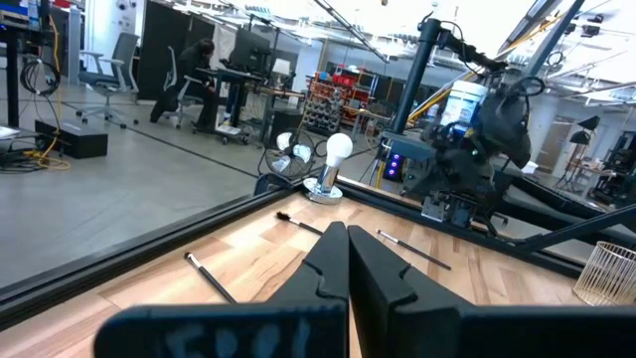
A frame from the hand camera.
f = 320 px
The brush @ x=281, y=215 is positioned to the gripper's left.
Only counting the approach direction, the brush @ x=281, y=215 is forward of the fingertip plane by 313 millimetres.
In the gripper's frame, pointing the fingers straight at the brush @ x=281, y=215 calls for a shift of 66 millimetres left and 143 millimetres down.
